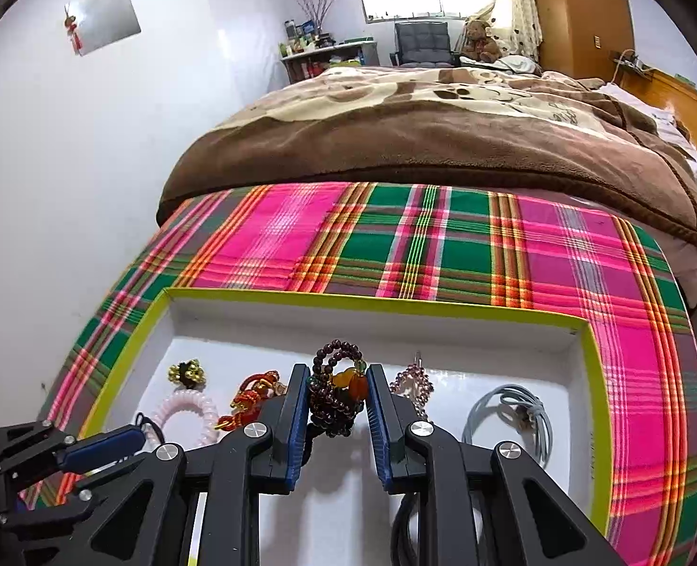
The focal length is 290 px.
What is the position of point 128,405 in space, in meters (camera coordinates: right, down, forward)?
(-0.156, 0.085, 0.150)

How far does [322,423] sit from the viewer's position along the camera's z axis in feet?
0.344

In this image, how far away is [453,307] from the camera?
139mm

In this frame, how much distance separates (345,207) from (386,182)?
1.023 ft

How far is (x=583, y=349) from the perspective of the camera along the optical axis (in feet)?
0.372

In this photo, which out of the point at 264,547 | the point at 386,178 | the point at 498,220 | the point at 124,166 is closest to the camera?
the point at 264,547

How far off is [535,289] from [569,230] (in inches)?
3.61

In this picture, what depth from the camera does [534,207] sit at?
23.0 centimetres

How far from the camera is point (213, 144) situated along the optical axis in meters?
0.663

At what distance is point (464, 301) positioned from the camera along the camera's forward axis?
6.97 inches

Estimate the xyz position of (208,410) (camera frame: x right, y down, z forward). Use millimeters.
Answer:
(-81, 73, 143)

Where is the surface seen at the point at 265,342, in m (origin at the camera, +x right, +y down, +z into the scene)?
(-0.053, 0.038, 0.179)

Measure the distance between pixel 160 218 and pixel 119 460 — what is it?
86.6 centimetres

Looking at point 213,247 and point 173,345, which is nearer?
point 173,345

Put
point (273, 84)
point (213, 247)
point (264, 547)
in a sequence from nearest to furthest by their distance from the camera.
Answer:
1. point (264, 547)
2. point (213, 247)
3. point (273, 84)

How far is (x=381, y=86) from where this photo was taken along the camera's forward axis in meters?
0.797

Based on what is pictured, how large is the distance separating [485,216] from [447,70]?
47.00 inches

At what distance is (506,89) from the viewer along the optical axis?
28.09 inches

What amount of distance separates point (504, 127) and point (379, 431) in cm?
70.1

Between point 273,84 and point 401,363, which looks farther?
point 273,84

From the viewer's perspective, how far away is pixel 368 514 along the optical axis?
0.337ft
